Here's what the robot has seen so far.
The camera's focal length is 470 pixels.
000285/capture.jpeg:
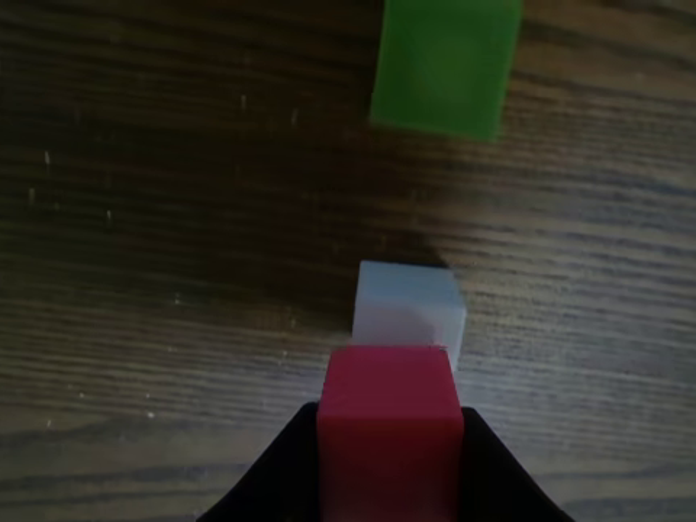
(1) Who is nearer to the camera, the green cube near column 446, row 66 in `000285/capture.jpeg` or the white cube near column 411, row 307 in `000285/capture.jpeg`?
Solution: the green cube
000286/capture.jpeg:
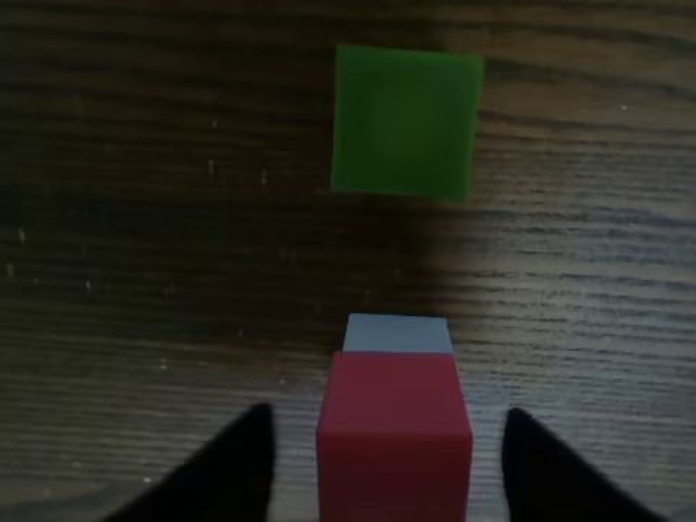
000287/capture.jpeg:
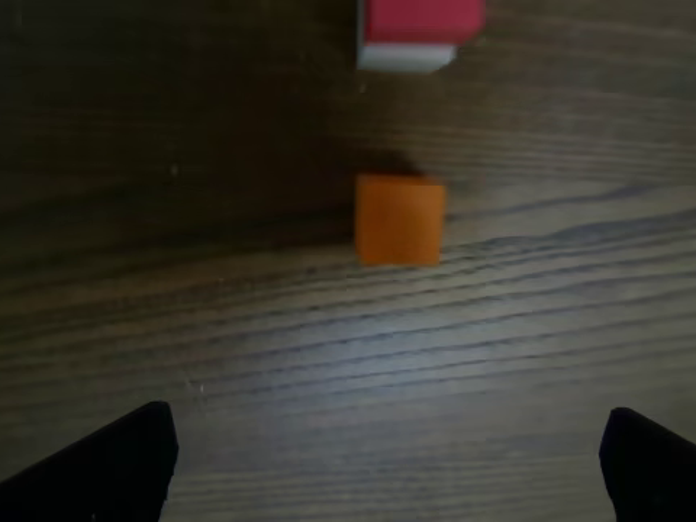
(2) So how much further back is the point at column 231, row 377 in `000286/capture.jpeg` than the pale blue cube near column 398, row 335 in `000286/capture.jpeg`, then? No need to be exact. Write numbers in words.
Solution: twenty-one millimetres
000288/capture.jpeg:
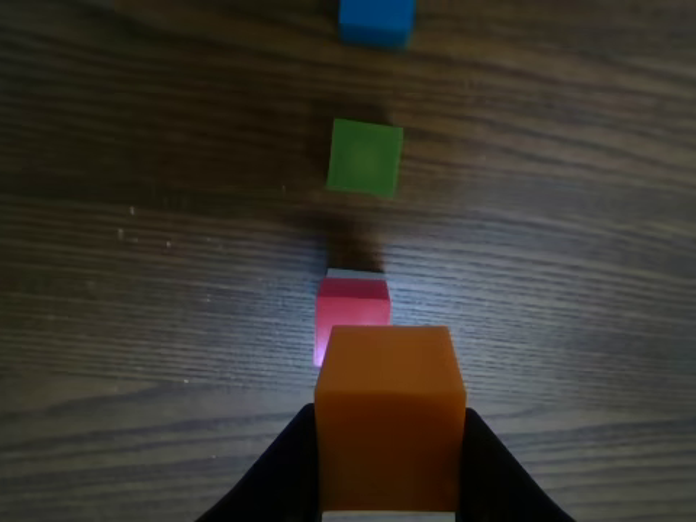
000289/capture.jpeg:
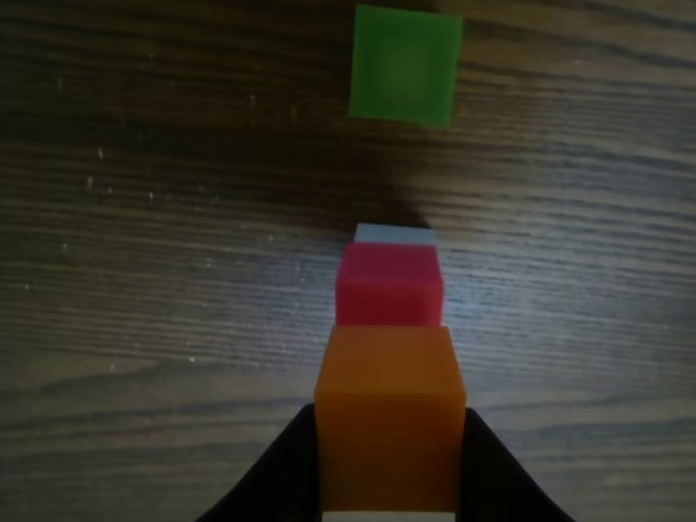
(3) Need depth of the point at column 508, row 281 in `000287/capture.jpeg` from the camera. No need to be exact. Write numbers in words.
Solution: one hundred seventy-nine millimetres
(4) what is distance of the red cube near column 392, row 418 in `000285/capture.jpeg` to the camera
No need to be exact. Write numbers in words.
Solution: seventy-nine millimetres
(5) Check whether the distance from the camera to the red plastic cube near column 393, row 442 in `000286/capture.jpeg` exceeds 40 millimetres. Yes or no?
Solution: yes
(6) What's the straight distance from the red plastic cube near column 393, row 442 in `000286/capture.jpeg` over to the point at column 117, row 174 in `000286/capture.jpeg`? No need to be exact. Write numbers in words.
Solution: ninety-two millimetres
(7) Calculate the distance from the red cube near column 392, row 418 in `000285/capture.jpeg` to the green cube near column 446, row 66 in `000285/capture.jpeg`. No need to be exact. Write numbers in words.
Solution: sixty-six millimetres
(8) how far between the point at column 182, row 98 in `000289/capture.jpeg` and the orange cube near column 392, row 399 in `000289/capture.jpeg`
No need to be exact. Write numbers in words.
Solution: one hundred sixteen millimetres
